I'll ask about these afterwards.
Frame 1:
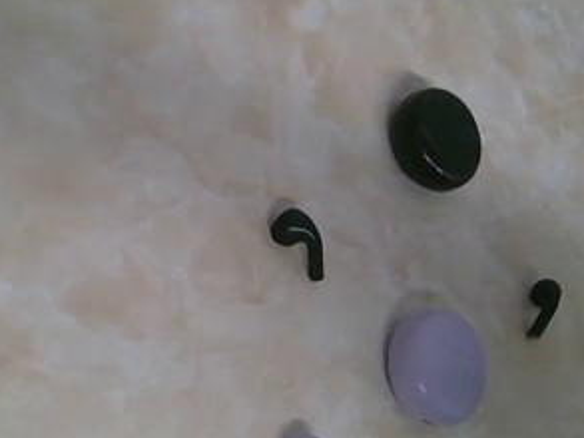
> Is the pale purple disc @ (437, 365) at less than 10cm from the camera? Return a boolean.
false
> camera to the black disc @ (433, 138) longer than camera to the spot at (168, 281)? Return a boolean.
true
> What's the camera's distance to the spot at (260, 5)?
34.0cm
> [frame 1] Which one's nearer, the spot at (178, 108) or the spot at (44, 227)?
the spot at (44, 227)
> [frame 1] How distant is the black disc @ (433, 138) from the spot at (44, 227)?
19.0cm
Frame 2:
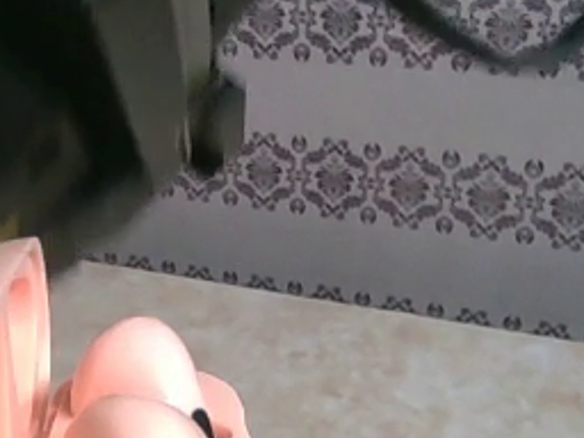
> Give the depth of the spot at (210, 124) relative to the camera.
14.0cm
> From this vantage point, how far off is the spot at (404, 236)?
75.4cm
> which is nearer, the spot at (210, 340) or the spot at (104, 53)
the spot at (104, 53)
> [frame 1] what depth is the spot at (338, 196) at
34.9cm
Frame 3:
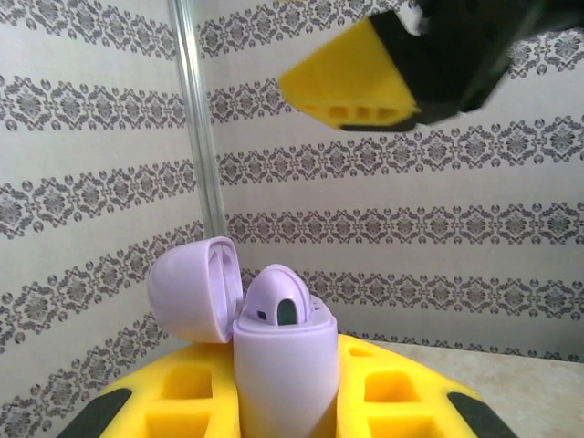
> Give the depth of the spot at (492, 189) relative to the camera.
59.7cm
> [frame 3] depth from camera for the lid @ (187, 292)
6.8cm
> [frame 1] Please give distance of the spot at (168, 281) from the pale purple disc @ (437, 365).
12.4cm
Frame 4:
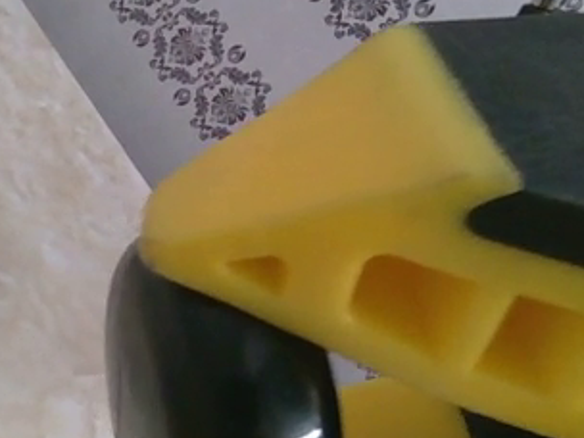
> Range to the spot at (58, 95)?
50.9cm
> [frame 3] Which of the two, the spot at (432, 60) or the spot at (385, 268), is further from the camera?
the spot at (385, 268)
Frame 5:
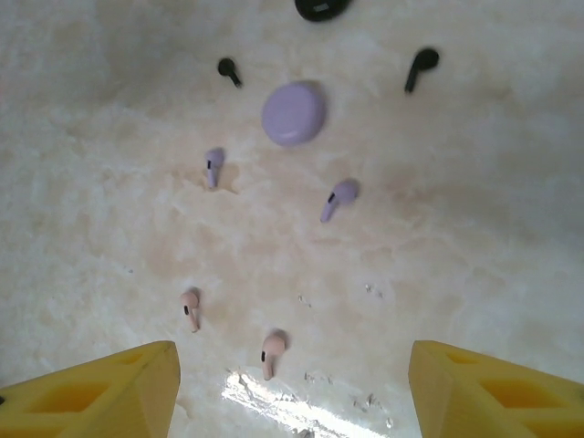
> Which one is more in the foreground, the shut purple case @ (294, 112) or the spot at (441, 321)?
the spot at (441, 321)
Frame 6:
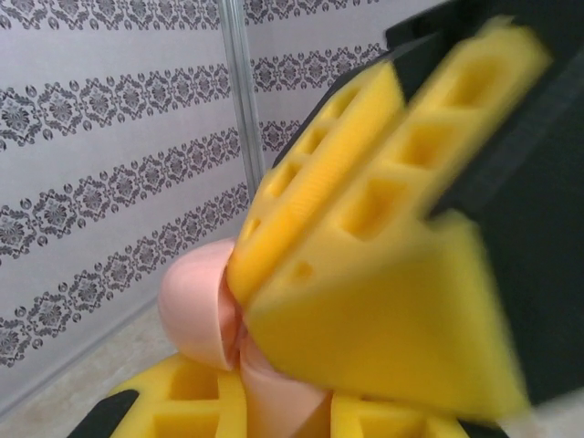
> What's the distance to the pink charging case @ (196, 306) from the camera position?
6.3cm
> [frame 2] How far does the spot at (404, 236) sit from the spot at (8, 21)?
66.8cm
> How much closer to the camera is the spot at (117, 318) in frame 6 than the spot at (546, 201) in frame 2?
10.3cm
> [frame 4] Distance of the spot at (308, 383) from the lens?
7.9cm
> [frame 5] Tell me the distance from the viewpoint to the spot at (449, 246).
23.0cm
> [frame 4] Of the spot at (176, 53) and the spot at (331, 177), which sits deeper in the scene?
the spot at (176, 53)
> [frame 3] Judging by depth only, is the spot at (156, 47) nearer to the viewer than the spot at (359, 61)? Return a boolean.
false
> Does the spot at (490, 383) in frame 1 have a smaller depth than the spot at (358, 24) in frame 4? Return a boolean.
true
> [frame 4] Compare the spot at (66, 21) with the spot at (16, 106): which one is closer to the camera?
the spot at (16, 106)
